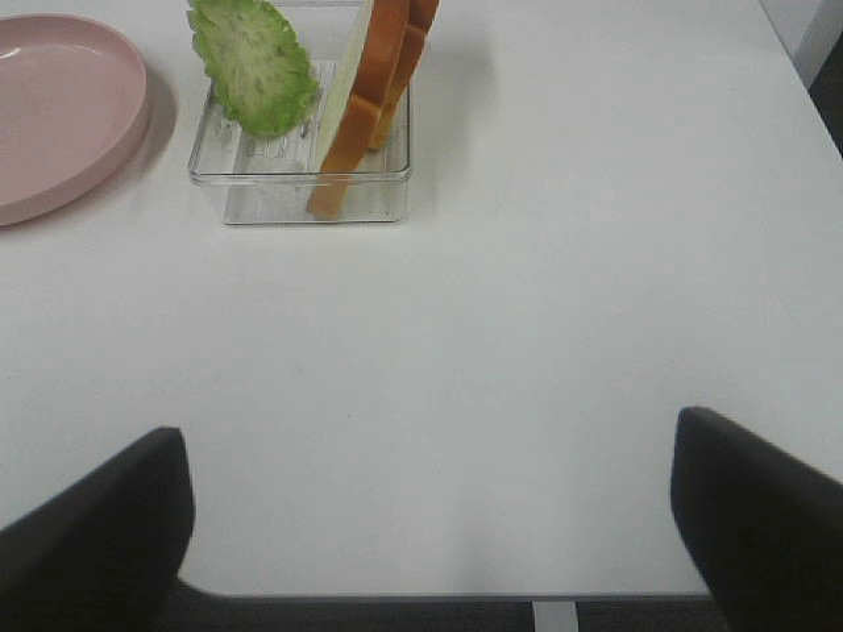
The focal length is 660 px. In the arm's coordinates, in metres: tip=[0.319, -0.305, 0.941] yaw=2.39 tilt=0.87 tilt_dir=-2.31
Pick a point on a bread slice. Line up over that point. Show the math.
Bread slice: pixel (356, 99)
Spot straight below the gripper: (415, 578)
Error right in the picture ≈ -0.031 m
Error up in the picture ≈ 0.223 m
Picture right, in the arm's axes = (cos(yaw), sin(yaw)) = (cos(2.39), sin(2.39)) = (-0.731, 0.683)
Picture up, in the arm's axes = (-sin(yaw), cos(yaw)) = (-0.683, -0.731)
Move = error right · picture right + error up · picture up = -0.031 · (-0.731, 0.683) + 0.223 · (-0.683, -0.731) = (-0.130, -0.184) m
Target = tip + move = (0.319, -0.305) + (-0.130, -0.184) = (0.189, -0.489) m
Length of the move = √((-0.130)² + (-0.184)²) = 0.225 m
Lined up before the move (within 0.02 m)? 0.225 ≥ 0.02, so no
